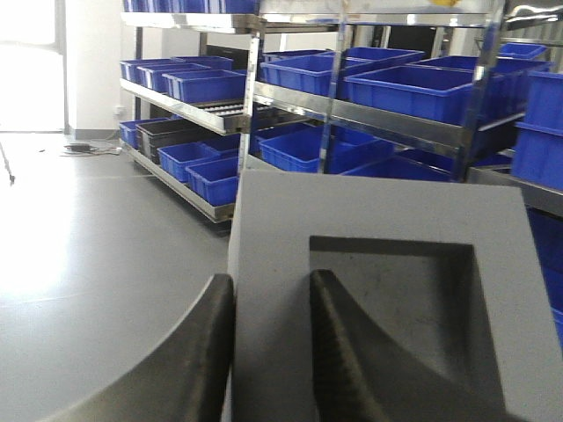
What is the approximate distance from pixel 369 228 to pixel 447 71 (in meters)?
1.813

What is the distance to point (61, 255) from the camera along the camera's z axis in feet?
7.526

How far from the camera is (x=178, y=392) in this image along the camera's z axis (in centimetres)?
6.5

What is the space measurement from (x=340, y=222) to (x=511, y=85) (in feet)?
5.261

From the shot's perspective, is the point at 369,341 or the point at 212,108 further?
the point at 212,108

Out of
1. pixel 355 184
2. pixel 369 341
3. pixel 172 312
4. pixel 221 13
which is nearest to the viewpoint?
pixel 369 341

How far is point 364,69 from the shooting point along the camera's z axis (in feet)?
6.388

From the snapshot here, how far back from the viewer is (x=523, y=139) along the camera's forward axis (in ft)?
4.255

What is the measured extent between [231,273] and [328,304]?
0.043 m

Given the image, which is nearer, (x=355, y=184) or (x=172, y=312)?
(x=355, y=184)

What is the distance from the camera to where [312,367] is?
0.370 ft

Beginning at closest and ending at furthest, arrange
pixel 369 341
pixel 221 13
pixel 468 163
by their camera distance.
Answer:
1. pixel 369 341
2. pixel 468 163
3. pixel 221 13

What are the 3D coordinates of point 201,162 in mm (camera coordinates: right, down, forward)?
(-485, -202, 2954)

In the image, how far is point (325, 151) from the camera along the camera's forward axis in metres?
1.929

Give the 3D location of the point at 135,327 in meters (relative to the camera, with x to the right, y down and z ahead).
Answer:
(-0.563, 0.561, 1.802)

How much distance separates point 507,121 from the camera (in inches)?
58.45

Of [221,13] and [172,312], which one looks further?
[221,13]

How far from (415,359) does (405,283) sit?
0.060 m

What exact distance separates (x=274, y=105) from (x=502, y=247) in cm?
214.8

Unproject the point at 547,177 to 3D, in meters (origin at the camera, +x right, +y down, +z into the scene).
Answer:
(0.780, -0.041, 1.241)

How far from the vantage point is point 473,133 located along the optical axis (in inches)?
53.11

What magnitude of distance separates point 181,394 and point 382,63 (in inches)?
82.81

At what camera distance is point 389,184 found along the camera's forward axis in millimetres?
137
